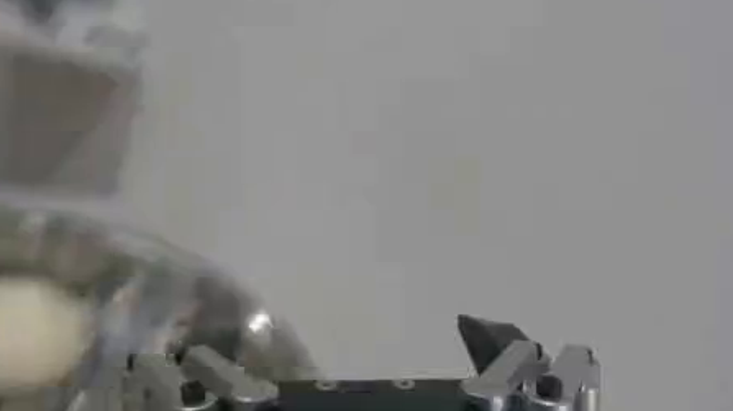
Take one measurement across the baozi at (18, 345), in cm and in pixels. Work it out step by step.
Real size: about 6.6 cm
Edge pixels: (18, 277), (18, 392)
Apparent size = 392 - 277 = 115 px
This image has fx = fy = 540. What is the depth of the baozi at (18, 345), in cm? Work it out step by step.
Distance from the camera = focal length * real size / apparent size = 540 * 6.6 / 115 = 31.0 cm
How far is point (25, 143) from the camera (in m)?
0.931
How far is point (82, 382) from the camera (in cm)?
33.7
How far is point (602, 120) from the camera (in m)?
0.419
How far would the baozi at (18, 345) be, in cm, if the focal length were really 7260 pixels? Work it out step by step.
Distance from the camera = focal length * real size / apparent size = 7260 * 6.6 / 115 = 416.7 cm
